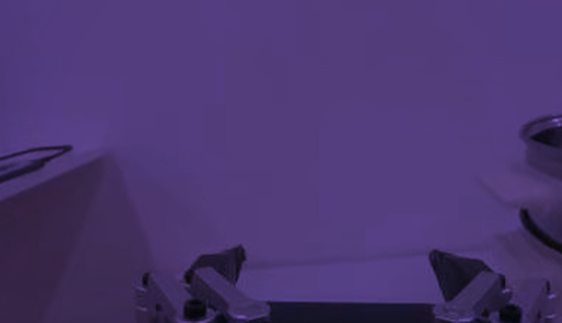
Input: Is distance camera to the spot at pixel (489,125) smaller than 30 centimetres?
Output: Nope.
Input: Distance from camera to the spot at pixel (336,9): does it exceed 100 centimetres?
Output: Nope.
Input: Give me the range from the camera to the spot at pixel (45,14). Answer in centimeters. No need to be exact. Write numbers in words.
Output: Sixty-nine centimetres.
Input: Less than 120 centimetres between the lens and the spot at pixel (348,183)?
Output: Yep.
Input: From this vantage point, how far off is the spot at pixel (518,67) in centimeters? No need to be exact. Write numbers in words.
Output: Sixty-three centimetres.
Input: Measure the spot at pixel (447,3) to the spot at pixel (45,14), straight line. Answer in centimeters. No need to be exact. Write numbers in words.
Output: Fifty-six centimetres.
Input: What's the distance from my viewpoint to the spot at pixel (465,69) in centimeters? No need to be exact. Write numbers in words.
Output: Sixty-four centimetres.
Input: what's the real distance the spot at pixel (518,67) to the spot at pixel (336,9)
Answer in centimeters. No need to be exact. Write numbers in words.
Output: Twenty-six centimetres.
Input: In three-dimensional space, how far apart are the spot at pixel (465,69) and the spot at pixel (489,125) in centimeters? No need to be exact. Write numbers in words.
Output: Nine centimetres.
